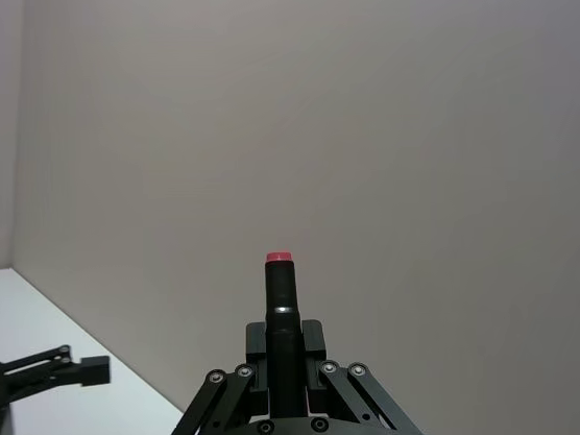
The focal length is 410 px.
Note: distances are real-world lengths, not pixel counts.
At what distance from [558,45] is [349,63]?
143 millimetres

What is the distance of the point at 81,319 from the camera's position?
634 mm

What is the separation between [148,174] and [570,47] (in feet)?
1.427

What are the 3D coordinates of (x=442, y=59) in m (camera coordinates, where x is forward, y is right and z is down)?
(0.290, 0.107, -0.111)

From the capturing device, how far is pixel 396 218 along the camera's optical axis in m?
0.321

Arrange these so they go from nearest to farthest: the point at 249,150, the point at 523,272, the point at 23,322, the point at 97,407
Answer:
the point at 523,272, the point at 249,150, the point at 97,407, the point at 23,322

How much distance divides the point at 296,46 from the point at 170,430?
0.434 metres

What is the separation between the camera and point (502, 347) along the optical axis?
281 millimetres

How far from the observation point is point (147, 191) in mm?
512

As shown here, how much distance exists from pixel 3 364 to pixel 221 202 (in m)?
0.244

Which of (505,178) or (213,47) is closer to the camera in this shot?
(505,178)

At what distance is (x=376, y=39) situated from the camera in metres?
0.319

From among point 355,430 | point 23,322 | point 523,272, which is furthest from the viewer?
point 23,322

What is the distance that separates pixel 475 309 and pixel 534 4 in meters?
0.200

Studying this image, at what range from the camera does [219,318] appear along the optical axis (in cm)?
45.2

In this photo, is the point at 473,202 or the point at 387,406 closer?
the point at 387,406

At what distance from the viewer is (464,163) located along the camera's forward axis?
0.943ft

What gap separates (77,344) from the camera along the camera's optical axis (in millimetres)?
577

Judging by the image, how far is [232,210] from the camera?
1.405 ft

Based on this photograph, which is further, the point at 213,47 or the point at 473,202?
the point at 213,47

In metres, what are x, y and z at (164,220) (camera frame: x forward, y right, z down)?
(0.497, -0.154, 0.004)

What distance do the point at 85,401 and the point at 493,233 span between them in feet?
1.578

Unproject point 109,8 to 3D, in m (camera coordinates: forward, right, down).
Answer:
(0.542, -0.247, -0.285)
